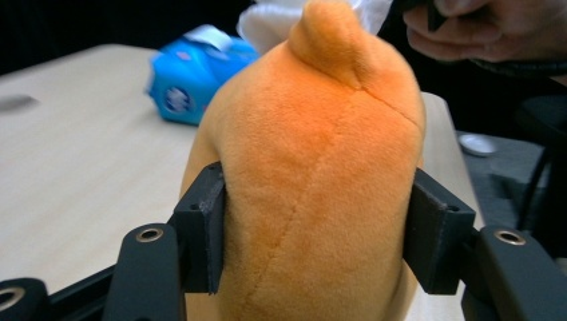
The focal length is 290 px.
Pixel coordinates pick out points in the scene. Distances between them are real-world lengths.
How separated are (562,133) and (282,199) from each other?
333mm

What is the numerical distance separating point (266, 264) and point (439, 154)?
283 millimetres

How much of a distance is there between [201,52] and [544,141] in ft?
1.183

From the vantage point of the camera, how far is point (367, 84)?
0.259ft

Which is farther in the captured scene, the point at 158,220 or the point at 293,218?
the point at 158,220

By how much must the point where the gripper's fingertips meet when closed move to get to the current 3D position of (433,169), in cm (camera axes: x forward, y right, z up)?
(16.7, 13.6, -0.1)

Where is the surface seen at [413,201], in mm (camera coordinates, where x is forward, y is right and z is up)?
(82, 37, -11)

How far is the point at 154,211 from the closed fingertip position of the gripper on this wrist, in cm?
15.7

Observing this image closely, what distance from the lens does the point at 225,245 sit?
0.266ft

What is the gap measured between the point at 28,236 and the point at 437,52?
1.001 ft

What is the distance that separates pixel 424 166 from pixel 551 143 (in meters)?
0.129

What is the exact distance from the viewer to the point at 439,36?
0.179 m

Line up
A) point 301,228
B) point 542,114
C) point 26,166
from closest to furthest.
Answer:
point 301,228 < point 26,166 < point 542,114

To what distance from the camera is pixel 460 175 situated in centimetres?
27.5

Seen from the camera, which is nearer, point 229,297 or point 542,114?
point 229,297

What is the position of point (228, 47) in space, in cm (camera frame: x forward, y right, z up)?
(31.3, -6.0, 12.3)

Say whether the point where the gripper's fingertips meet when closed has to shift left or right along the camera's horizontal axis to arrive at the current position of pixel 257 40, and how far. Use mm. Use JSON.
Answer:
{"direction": "left", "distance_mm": 20}

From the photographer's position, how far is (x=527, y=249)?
62 mm

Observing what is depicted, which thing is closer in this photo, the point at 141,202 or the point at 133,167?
the point at 141,202

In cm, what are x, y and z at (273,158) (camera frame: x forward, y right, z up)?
(7.7, -0.3, 0.1)

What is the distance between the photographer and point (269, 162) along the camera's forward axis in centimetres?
7.7

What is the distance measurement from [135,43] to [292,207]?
1.189m

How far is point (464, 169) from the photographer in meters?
0.283

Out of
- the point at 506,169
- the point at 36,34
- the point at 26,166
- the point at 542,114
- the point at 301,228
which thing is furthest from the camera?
the point at 36,34

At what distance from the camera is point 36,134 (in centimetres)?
30.0

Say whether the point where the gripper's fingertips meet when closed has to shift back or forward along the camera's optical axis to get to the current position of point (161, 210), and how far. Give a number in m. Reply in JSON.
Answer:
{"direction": "forward", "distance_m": 0.110}

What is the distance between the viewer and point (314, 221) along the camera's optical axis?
75 mm
